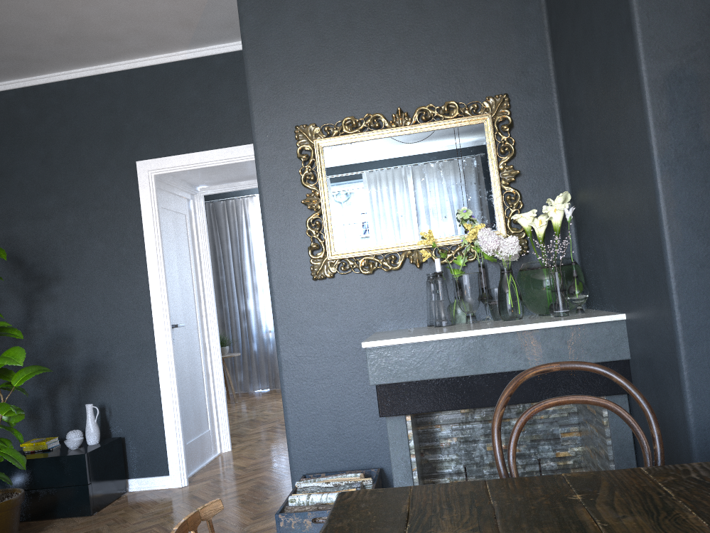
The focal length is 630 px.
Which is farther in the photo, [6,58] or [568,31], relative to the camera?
[6,58]

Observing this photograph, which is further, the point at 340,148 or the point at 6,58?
the point at 6,58

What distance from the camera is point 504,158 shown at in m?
2.99

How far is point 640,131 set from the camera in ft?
6.42

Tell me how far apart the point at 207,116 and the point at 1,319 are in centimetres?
209

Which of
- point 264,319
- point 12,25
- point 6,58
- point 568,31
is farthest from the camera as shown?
point 264,319

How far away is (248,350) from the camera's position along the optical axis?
9020 mm

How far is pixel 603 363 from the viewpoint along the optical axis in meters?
2.37

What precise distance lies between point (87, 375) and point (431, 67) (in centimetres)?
316

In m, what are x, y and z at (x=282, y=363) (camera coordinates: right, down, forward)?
(-0.36, 0.48, 3.12)

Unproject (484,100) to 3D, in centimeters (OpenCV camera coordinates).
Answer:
(62, -80, 304)

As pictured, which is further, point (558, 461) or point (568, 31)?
point (558, 461)

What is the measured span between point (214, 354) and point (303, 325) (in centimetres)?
240

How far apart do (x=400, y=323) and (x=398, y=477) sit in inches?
31.6

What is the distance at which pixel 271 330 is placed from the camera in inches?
352

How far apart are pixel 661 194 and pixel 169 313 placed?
11.1 ft

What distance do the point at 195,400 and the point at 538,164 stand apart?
10.5 ft

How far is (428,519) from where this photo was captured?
3.80 ft

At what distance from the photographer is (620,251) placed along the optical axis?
2.32 metres

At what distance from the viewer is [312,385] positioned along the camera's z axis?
310 cm

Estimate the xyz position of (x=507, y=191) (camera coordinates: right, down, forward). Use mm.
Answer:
(718, -354, 2978)

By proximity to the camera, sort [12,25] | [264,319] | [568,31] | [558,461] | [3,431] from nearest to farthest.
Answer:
1. [568,31]
2. [558,461]
3. [12,25]
4. [3,431]
5. [264,319]

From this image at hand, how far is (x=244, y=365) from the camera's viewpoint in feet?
29.4
